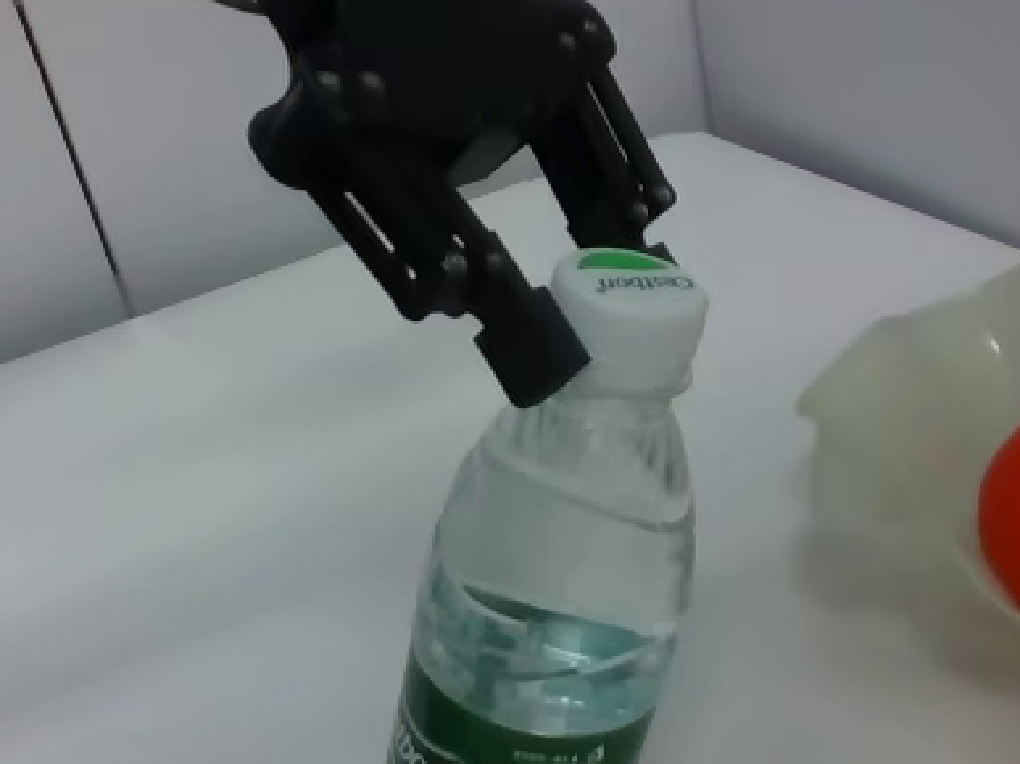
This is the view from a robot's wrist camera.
Q1. If this photo were turned upside down, which would then appear lower in it: the white cap @ (633, 306) or the bottle @ (562, 549)?
A1. the white cap

Q2. Should the robot plan a narrower path for the white cap @ (633, 306) than for the bottle @ (562, 549)?
A2. yes

Q3. Would you need to add to the fruit plate @ (926, 393)'s x-coordinate to reach the centre's x?
A3. no

Q4. To move the fruit plate @ (926, 393) to the centre of the picture, should it be slid right or left?
A4. left

